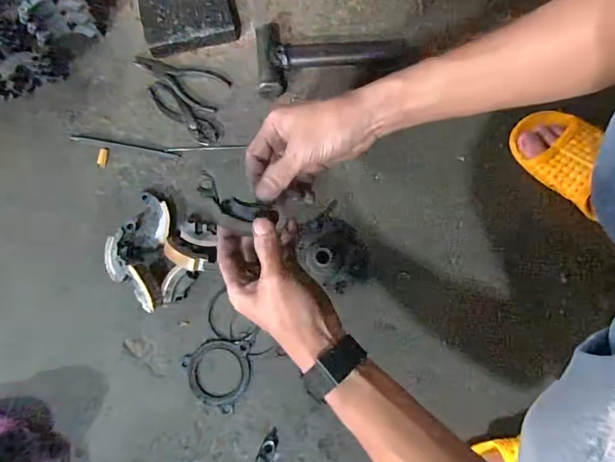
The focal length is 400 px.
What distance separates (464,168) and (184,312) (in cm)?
40.3

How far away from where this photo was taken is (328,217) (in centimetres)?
50.5

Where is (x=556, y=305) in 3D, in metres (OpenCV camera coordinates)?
(0.290, 0.087, 0.460)

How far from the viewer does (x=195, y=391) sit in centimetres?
46.7

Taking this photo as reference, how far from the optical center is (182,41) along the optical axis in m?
0.550

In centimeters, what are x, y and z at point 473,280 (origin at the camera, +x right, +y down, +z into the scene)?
(20.4, 6.1, 48.6)

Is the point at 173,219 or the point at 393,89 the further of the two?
the point at 173,219

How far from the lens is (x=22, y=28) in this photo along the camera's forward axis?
0.554m

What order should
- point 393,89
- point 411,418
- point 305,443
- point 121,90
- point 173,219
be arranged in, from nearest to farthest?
point 411,418 → point 393,89 → point 305,443 → point 173,219 → point 121,90

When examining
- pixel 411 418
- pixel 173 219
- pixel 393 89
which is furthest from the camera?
pixel 173 219

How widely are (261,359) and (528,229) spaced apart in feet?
1.211

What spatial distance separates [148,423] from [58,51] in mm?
522

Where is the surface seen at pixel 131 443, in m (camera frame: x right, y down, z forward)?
(-0.207, 0.249, 0.464)

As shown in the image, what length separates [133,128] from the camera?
0.550 metres

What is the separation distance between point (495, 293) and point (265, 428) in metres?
0.316

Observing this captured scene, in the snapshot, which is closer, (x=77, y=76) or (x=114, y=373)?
(x=114, y=373)

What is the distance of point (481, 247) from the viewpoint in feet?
1.637

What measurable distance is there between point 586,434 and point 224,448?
0.416 m

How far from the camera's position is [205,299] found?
49.3 cm

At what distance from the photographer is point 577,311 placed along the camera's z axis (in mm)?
453

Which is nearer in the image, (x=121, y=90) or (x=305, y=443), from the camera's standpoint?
(x=305, y=443)

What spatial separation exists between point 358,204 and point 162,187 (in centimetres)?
26.2

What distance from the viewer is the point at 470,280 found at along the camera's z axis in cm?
48.7
